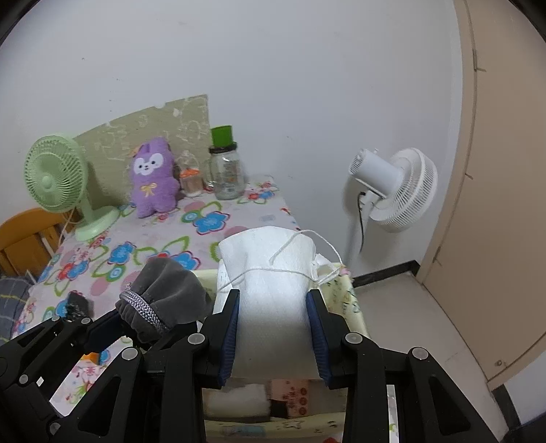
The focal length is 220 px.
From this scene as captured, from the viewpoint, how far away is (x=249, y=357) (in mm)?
94

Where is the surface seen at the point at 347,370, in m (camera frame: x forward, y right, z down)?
(0.060, 0.025, 0.050)

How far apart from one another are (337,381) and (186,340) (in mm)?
58

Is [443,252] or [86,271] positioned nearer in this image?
[86,271]

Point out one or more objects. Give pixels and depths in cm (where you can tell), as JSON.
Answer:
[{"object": "thin string", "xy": [272, 269]}, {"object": "beige door", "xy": [512, 173]}, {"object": "white floor fan", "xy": [392, 187], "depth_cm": 61.3}, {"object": "grey pouch", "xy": [163, 295], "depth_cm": 11.4}, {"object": "yellow box", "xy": [343, 291], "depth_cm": 19.7}]

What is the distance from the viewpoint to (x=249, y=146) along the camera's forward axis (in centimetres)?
67.1

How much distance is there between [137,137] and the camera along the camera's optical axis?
0.566m

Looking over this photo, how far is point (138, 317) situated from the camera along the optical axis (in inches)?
3.91

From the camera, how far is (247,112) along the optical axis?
0.615 meters

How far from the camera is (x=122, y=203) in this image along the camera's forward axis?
65.4 centimetres

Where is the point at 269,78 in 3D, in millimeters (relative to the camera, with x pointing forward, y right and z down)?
(569, -12, -428)

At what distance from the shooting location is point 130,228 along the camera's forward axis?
50.8 centimetres

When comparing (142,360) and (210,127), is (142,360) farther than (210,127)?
No

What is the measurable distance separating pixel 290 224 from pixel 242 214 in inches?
4.75

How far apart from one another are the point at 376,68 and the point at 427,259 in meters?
1.075

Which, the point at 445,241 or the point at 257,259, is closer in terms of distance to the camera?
the point at 257,259

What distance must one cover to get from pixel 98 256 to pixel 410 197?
0.832 meters

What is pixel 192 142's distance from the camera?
62.5cm
